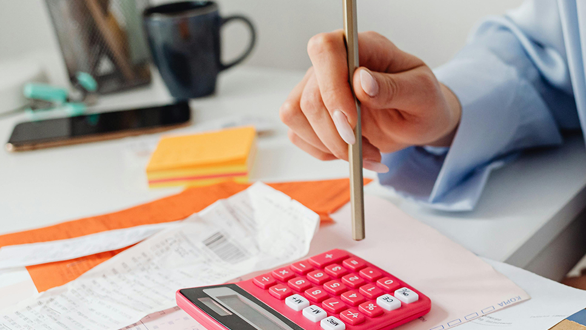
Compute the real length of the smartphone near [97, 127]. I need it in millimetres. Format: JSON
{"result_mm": 147}
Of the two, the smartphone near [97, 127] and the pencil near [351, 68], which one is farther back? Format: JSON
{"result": "smartphone"}
